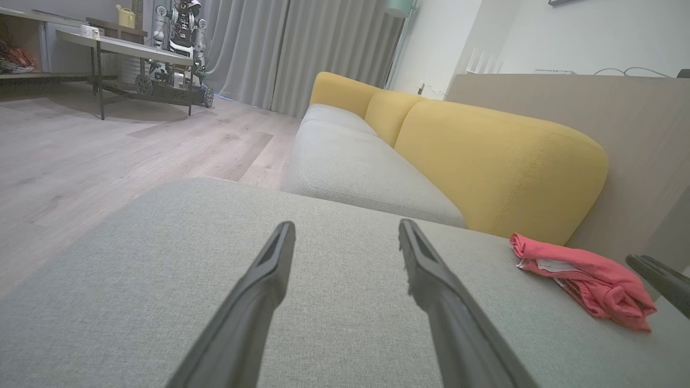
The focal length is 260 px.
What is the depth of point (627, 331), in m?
0.399
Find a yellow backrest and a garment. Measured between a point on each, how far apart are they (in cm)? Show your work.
Yellow backrest: at (516, 167), depth: about 75.9 cm
Garment: at (602, 284), depth: about 41.3 cm
Offset in the image plane: about 23.1 cm
Depth offset = 75.9 - 41.3 = 34.6 cm
Total distance = sqrt(offset in the image plane^2 + depth offset^2) = sqrt(23.1^2 + 34.6^2) = 41.6 cm
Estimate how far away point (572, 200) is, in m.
0.744
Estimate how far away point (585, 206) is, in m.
0.753
